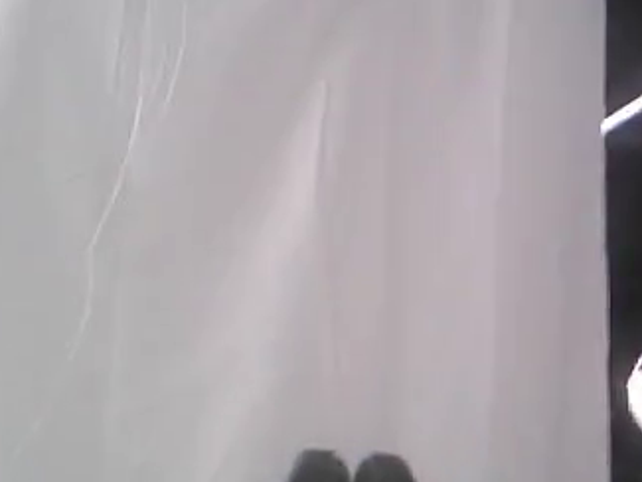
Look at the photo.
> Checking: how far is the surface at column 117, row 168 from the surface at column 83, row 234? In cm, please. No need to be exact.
Best guess: 4 cm.
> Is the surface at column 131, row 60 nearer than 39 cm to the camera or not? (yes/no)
no
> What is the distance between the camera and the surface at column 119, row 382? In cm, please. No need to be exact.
Roughly 47 cm.
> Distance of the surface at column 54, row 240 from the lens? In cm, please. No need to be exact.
It's roughly 49 cm from the lens.
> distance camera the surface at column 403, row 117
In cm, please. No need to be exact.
About 53 cm from the camera.
